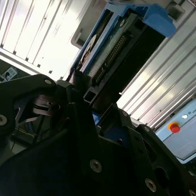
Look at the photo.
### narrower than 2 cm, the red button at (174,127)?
Nope

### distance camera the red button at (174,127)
53.3 cm

